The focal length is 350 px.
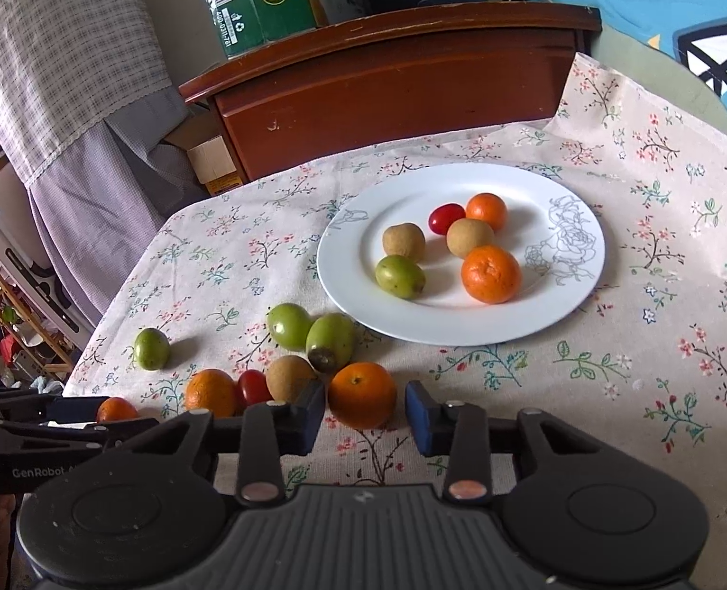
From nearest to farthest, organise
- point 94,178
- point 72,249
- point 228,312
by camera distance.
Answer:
point 228,312 < point 94,178 < point 72,249

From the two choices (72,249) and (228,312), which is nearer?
(228,312)

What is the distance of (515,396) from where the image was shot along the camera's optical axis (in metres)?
0.154

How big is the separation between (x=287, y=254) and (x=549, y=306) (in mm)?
206

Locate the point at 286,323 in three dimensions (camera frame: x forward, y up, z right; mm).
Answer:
(201, -16, -44)

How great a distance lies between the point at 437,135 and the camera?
14.73 inches

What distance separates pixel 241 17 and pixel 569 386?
0.434m

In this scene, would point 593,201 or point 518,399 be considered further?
point 593,201

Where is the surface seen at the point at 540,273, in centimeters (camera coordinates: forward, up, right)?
(20.0, 1.4, 11.0)

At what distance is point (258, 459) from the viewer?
0.218 ft

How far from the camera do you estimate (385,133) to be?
1.258 ft

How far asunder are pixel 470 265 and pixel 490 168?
150 millimetres

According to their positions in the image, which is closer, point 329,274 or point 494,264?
point 494,264

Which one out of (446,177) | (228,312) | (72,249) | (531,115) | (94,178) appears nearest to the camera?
(228,312)

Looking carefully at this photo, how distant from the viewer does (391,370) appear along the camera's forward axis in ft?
0.601

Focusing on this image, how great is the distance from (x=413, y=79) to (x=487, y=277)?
272 mm

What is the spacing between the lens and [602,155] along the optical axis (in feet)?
0.940

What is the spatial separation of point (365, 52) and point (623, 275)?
32.1cm

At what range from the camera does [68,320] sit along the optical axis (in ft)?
2.081

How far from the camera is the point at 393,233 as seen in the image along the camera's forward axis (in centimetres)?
22.5

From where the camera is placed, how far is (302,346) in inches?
7.94

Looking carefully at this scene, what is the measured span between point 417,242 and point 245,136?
0.292 metres

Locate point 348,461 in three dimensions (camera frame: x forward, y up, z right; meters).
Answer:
(0.151, -0.077, -0.007)
